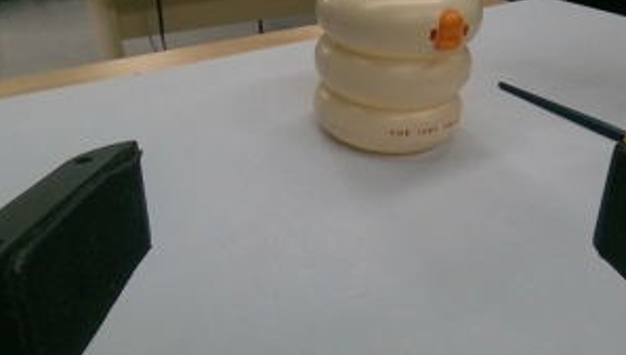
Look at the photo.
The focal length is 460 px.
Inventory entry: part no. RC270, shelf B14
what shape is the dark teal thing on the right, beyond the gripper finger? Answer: It's long and thin, like a slim stick.
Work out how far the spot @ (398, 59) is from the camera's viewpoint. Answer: 26.2 centimetres.
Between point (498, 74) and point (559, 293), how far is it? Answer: 26.1 centimetres.
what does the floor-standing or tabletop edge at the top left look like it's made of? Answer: The table edge looks like light-coloured wood.
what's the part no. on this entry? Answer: RC270
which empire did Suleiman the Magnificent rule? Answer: The Ottoman Empire
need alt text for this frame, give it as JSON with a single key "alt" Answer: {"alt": "A cream ringed object with an orange beak on a white surface, between two dark gripper fingers"}
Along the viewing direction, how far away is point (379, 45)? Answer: 25.5 centimetres.
